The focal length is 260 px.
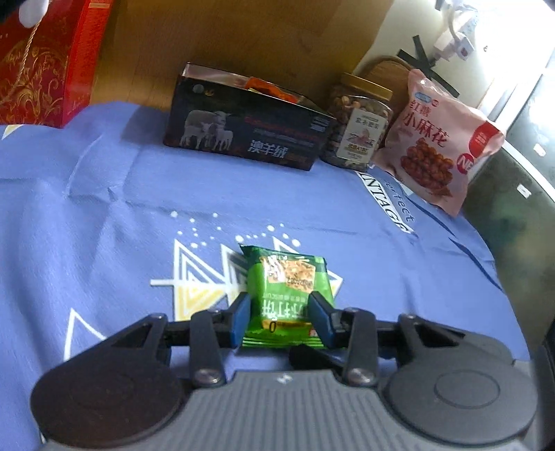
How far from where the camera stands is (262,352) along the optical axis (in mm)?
142

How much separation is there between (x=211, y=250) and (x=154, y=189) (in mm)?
79

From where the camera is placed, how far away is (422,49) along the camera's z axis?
0.367 m

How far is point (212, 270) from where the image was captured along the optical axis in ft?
0.577

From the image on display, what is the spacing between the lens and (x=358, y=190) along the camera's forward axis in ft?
1.217

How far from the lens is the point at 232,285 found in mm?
175

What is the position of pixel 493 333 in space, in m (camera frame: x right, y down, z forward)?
(0.307, 0.140, 0.269)

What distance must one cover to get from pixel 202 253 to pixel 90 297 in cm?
8.7

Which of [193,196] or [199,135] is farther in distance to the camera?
[199,135]

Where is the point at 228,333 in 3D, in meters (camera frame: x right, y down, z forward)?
(-0.022, 0.038, 0.096)

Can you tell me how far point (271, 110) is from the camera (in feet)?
0.901

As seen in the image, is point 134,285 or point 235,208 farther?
point 235,208

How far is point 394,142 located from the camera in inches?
18.42

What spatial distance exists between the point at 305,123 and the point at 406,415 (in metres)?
0.316

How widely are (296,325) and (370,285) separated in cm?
11.4

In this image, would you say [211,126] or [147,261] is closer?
[147,261]

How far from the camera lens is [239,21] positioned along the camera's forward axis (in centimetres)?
28.2

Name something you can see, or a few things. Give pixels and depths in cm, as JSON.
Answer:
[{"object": "dark box", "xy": [243, 128], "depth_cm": 28.0}, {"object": "blue patterned cloth", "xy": [104, 226], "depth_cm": 15.4}, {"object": "pink snack bag", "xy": [440, 142], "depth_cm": 40.2}, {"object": "green snack packet", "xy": [288, 278], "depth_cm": 15.7}]
